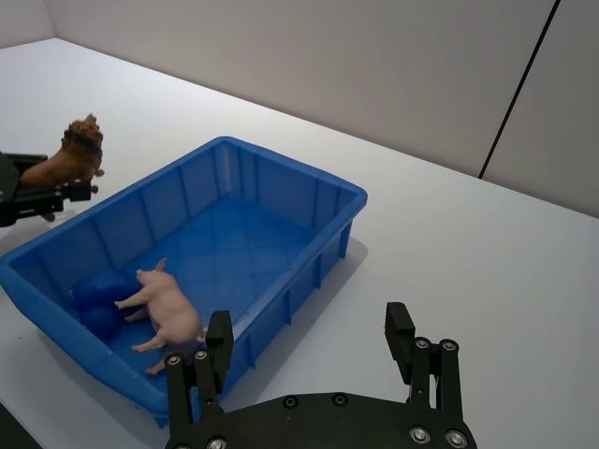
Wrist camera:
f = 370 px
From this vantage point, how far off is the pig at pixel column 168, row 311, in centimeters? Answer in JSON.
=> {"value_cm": 27.3}
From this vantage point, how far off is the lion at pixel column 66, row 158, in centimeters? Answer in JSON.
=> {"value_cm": 33.7}
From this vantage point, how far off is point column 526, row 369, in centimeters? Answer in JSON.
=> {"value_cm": 28.6}
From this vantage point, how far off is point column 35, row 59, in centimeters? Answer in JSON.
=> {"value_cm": 74.5}
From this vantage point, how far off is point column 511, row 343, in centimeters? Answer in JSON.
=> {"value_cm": 30.3}
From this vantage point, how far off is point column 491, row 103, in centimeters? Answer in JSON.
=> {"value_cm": 44.3}
